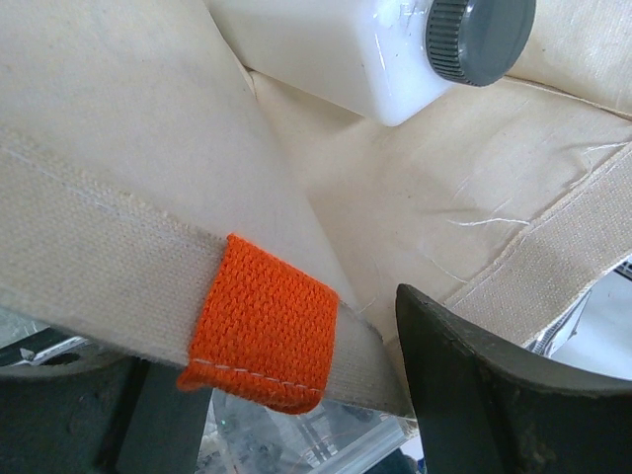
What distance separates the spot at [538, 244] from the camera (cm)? Around 14 cm.
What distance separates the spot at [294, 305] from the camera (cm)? I'd estimate 8 cm.
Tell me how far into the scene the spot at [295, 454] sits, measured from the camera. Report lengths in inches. Roughly 24 in from the viewpoint.
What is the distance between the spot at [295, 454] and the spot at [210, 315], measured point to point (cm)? I'd say 63 cm.
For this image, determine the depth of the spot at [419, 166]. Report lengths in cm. Close to 19 cm.
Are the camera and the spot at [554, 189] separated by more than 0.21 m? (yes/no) no
